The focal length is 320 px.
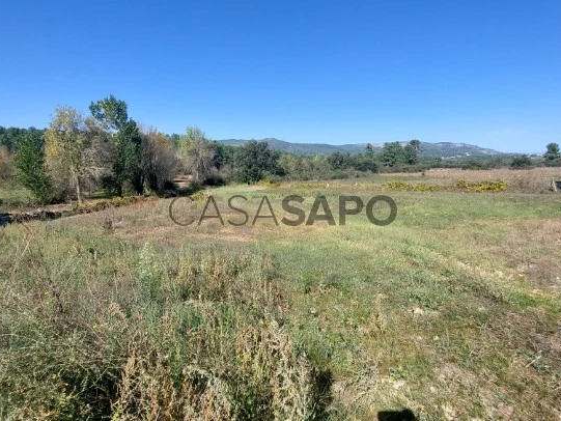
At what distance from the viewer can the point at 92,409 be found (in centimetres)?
232

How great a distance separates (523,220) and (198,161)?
3987 centimetres

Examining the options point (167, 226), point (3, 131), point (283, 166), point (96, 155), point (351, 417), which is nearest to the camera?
point (351, 417)

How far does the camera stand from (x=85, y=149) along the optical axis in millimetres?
26133

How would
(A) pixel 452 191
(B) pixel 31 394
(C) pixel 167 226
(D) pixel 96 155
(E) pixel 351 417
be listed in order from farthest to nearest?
1. (D) pixel 96 155
2. (A) pixel 452 191
3. (C) pixel 167 226
4. (E) pixel 351 417
5. (B) pixel 31 394

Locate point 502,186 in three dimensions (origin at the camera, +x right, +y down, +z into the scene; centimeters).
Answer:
(1514, -166, 2144)

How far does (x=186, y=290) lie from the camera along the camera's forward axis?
5.29 m

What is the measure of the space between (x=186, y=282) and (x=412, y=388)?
12.2 ft

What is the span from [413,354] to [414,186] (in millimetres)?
22962

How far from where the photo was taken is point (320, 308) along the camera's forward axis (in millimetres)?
5124

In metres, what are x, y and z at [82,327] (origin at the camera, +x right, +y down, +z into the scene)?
(-1.84, 1.08, 2.95)

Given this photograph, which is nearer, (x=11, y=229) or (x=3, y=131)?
(x=11, y=229)

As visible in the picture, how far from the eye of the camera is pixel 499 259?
736cm

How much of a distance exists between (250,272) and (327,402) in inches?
136

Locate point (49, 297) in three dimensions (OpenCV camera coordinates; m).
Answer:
(-2.72, 1.02, 3.74)

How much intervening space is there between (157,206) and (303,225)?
9.58 m

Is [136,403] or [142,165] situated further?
[142,165]

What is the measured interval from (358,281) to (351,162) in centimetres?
5174

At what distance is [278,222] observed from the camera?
44.1 feet

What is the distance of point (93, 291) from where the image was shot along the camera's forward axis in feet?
14.6

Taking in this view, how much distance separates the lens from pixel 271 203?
65.0ft

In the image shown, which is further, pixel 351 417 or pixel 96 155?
pixel 96 155

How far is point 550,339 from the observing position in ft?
13.2
